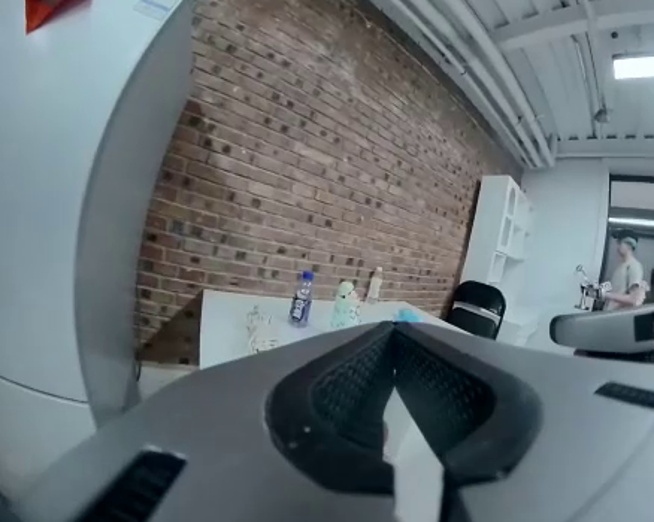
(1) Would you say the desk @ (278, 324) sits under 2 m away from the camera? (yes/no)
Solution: yes
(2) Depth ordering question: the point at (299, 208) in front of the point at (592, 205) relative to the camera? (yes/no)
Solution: yes
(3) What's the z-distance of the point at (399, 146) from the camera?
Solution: ~1.178 m
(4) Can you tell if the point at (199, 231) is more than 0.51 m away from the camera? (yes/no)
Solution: yes
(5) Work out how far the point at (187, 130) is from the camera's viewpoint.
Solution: ~0.756 m
